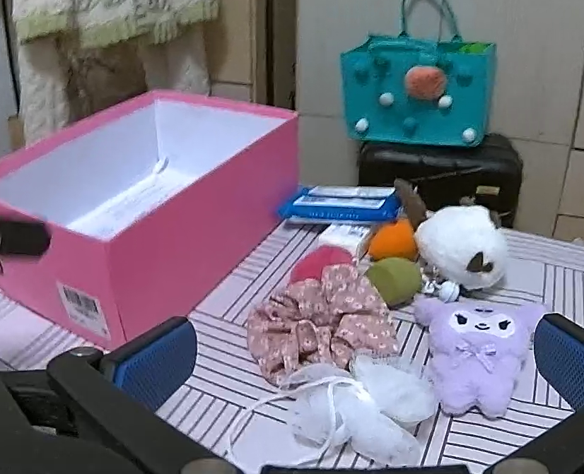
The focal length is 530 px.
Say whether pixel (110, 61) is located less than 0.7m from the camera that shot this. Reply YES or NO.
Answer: NO
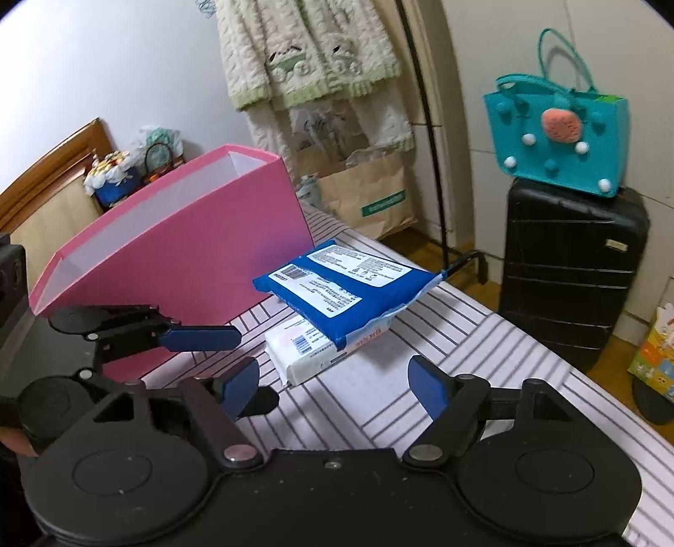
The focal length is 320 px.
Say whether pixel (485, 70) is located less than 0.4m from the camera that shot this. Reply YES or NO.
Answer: NO
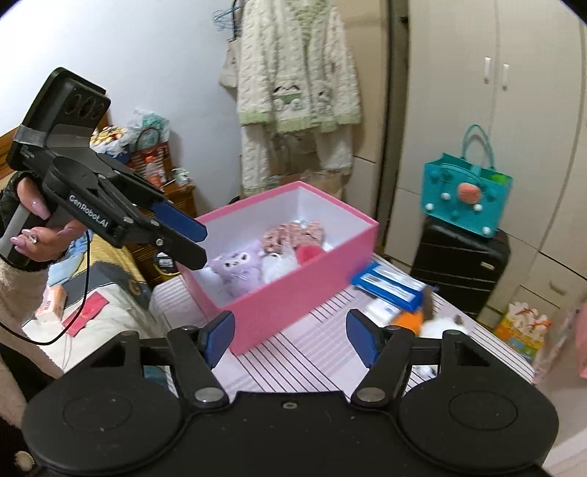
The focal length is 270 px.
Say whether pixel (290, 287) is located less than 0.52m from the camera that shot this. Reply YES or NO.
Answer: YES
